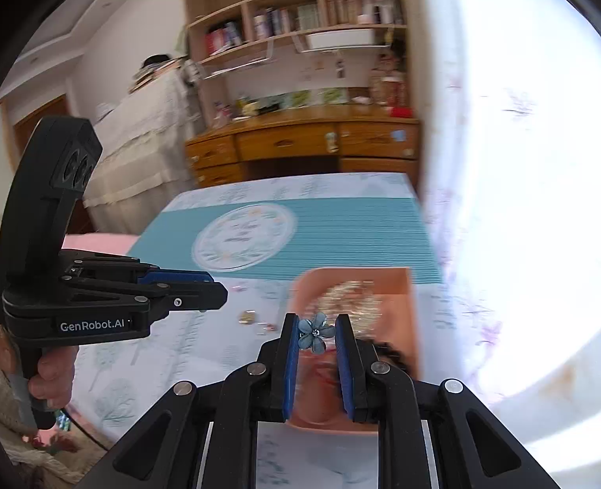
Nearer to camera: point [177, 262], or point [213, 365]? point [213, 365]
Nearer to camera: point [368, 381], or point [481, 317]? point [368, 381]
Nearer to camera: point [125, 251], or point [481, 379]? point [481, 379]
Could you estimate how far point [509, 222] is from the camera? 25 centimeters
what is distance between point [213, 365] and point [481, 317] 47 centimeters
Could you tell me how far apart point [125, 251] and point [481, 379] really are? 110 centimeters
